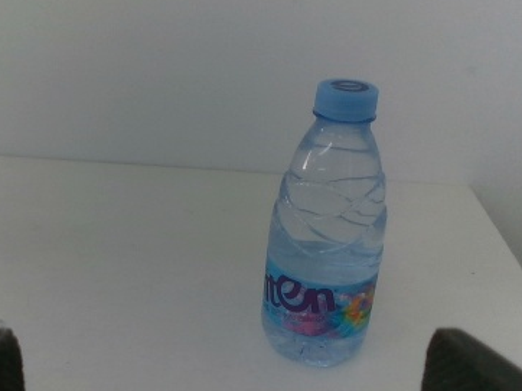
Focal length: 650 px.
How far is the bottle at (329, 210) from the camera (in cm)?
37.4
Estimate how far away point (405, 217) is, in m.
0.572
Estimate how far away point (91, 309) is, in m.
0.433
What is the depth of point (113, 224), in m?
0.545
